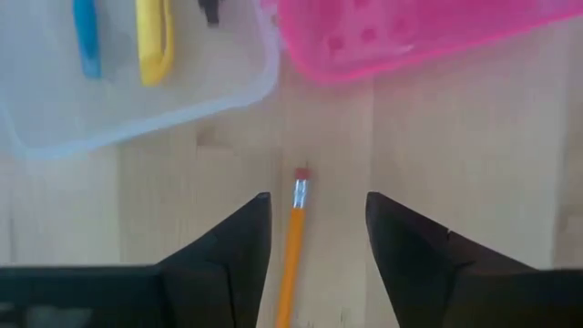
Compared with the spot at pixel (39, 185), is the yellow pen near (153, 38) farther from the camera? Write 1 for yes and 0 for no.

0

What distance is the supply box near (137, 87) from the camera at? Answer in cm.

about 15.6cm

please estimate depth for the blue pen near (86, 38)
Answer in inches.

about 6.0in

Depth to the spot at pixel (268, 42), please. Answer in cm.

about 14.8cm

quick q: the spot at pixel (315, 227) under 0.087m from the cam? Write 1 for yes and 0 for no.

0

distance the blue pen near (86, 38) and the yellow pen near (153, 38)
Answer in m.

about 0.042m

